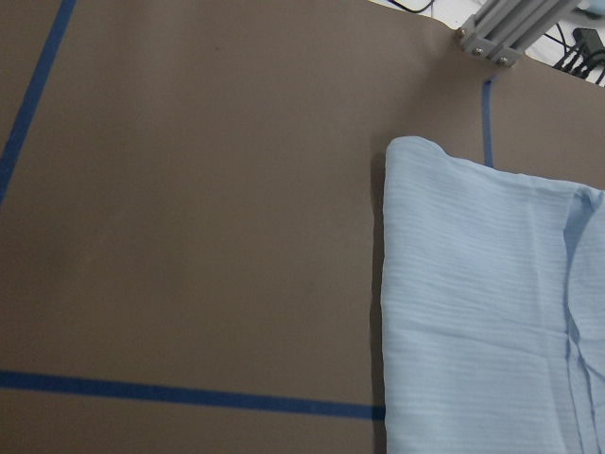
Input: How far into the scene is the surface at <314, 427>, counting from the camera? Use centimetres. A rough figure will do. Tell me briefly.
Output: From the lens, the surface at <314, 427> is about 30 centimetres away.
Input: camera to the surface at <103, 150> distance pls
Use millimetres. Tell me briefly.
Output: The distance between the lens and the surface at <103, 150> is 317 millimetres.
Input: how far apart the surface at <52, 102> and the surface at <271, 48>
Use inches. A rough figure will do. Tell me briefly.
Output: The Euclidean distance from the surface at <52, 102> to the surface at <271, 48> measures 7 inches.
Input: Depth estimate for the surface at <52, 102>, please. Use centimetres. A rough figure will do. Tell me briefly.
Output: The camera sees the surface at <52, 102> at a depth of 32 centimetres.
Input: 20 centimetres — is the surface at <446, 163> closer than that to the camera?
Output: No.
